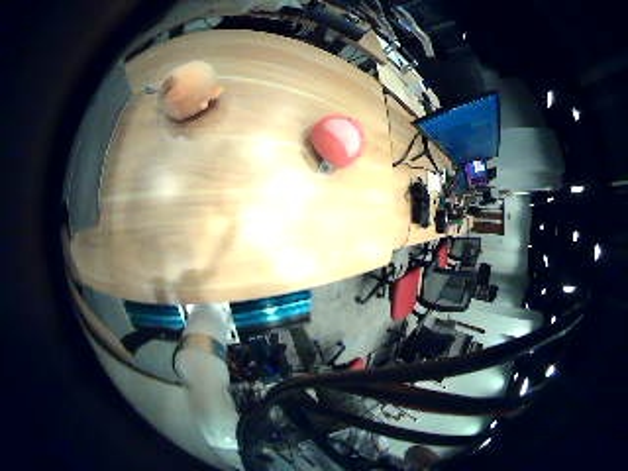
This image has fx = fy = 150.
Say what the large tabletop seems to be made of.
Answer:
Light-coloured wood
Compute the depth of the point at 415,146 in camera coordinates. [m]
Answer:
0.693 metres
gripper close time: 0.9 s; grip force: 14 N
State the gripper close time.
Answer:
The gripper close time is 0.9 s.
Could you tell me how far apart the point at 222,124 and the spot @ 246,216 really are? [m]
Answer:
0.194 metres
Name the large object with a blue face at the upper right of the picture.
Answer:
A computer monitor
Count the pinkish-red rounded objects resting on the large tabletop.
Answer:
There is one pinkish-red rounded object on the tabletop.
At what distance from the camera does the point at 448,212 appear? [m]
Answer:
0.912 metres
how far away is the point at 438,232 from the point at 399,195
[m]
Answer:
0.544 metres
